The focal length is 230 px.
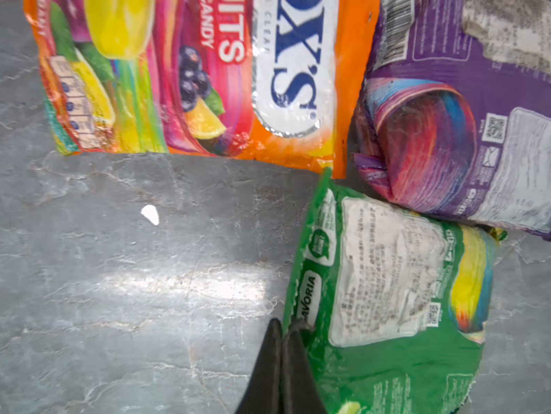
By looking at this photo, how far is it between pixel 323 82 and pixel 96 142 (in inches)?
4.67

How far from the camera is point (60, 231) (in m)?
0.142

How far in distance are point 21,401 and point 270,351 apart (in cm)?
19.4

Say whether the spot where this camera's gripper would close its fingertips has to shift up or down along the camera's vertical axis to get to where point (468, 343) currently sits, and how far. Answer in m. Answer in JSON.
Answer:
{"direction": "down", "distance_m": 0.021}

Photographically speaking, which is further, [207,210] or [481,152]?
[207,210]

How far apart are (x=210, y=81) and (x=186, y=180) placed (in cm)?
6.1

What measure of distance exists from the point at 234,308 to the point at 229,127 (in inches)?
4.23

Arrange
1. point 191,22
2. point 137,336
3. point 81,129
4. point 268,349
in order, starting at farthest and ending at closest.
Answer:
point 137,336
point 81,129
point 191,22
point 268,349

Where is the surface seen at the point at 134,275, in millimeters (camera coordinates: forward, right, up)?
(148, -87, -39)

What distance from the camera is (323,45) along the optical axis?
94 millimetres

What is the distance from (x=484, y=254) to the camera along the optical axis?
120 millimetres

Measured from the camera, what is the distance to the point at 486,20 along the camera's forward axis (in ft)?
0.334

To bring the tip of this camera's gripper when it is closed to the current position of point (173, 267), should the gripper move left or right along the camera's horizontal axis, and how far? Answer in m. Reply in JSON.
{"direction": "left", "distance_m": 0.065}

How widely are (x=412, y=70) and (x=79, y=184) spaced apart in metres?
0.188

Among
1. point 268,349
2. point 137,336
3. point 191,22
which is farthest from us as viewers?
point 137,336

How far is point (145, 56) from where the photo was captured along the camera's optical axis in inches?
3.87

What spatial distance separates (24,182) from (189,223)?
9.3 centimetres

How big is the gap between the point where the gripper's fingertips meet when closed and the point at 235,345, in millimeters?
77

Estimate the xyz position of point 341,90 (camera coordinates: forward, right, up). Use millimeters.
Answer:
(105, 31, 50)

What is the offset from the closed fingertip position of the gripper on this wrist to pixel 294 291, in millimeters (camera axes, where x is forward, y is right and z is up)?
(-8, 6, 18)

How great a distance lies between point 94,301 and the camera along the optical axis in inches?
5.86

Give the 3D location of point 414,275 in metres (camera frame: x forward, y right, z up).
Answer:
(0.102, 0.061, -0.028)

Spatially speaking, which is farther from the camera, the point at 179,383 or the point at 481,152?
the point at 179,383

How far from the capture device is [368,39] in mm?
107

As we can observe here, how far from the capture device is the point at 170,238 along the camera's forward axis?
0.146 metres

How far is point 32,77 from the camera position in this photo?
0.425 ft

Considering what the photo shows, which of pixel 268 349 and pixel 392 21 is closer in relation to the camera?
pixel 268 349
